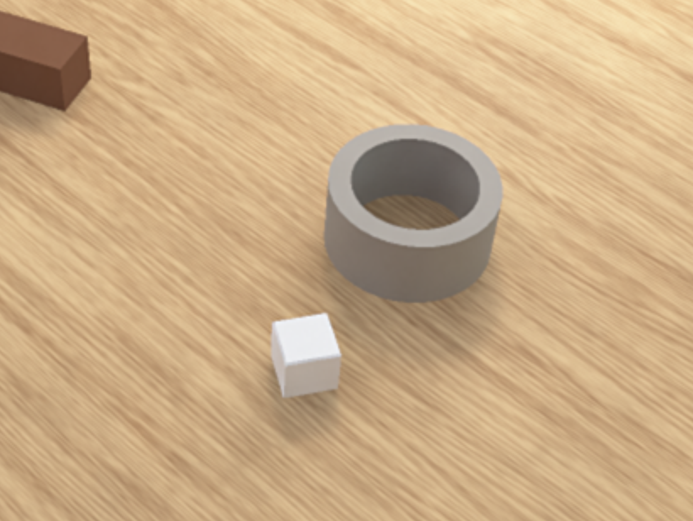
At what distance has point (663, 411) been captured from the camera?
75.5cm

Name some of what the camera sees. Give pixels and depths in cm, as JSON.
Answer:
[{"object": "block", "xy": [4, 51], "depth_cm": 87.1}]

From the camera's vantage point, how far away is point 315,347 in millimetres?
730

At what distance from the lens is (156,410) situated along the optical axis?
0.733 m

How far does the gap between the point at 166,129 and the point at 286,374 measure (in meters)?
0.230

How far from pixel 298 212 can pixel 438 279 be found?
0.353ft

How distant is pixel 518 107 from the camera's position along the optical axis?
920 mm

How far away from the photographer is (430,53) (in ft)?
3.128

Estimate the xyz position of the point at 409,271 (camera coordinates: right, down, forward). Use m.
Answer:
(0.036, 0.006, 0.776)

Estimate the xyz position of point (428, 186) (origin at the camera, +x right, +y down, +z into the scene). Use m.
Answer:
(0.051, -0.046, 0.848)

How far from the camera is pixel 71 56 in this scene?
87.3 centimetres

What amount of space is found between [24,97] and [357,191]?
23.7 cm

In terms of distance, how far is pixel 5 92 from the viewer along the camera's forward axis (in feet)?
2.940

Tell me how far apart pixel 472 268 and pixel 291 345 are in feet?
0.422

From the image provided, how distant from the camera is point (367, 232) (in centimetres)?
76.6
